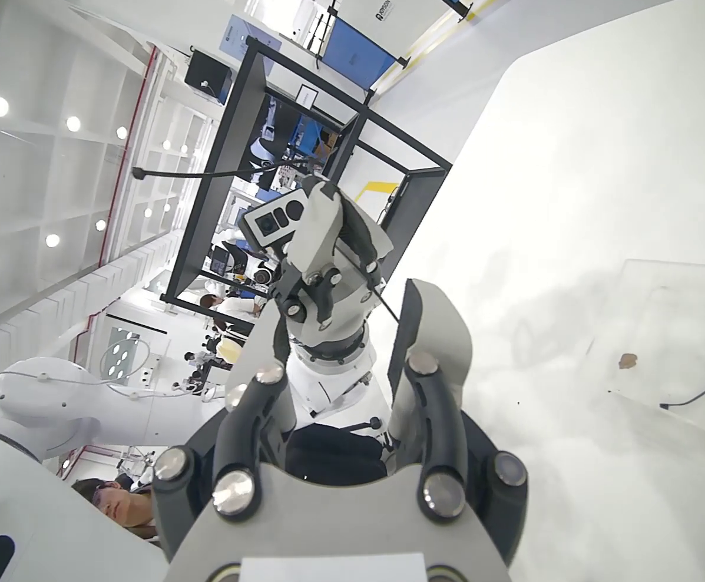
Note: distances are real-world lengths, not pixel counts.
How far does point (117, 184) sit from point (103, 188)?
0.790 feet

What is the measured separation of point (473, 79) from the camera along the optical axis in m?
1.79

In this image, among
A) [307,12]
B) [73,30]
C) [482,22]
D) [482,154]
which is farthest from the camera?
[307,12]

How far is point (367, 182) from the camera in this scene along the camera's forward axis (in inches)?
122.57

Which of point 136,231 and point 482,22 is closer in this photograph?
point 482,22

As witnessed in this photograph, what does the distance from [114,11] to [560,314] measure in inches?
178.87

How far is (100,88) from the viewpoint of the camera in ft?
10.19

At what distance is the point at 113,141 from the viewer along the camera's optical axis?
372.4cm

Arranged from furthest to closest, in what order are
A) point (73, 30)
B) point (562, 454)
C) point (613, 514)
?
point (73, 30), point (562, 454), point (613, 514)

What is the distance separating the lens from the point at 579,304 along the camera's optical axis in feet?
0.84

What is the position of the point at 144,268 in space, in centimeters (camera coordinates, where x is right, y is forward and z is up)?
(-359.4, 478.8, 36.5)

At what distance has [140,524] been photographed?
890 mm

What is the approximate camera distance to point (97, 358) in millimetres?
4434

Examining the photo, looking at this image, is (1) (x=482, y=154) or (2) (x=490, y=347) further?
(1) (x=482, y=154)

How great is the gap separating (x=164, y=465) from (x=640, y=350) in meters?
0.30

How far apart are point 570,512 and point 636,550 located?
1.89 inches

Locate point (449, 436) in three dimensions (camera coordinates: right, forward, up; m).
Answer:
(0.023, 0.067, -0.035)

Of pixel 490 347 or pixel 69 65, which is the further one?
pixel 69 65

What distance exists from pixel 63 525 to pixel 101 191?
17.073 feet

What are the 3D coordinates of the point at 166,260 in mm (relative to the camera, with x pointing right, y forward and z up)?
(-3543, 5313, 558)

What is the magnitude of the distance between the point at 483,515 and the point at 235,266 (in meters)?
2.76

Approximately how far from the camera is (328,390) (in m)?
0.30

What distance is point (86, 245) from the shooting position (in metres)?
3.99
